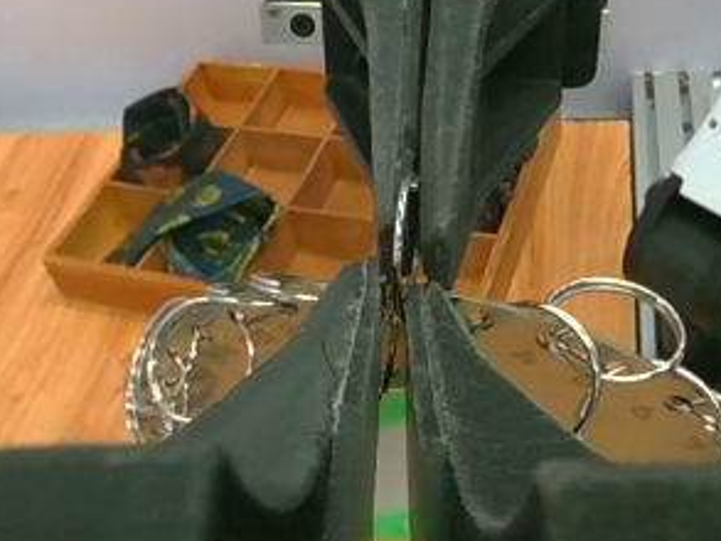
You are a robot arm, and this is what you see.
Between the spot at pixel (522, 202) and the spot at pixel (387, 116), the one lying at greater depth is the spot at pixel (522, 202).
Checking the spot at pixel (412, 175) against the spot at pixel (709, 70), the farther from the camera turns out to be the spot at pixel (709, 70).
Between the spot at pixel (547, 446) and the spot at pixel (23, 175), the more distant from the lens is the spot at pixel (23, 175).
Straight-line distance, the spot at pixel (269, 60) to the spot at pixel (547, 446): 85 centimetres.
The picture puts the spot at pixel (269, 60) at a depth of 90 centimetres.
A string stretched from the spot at pixel (709, 70) to the spot at pixel (387, 116) would measure 76 centimetres.
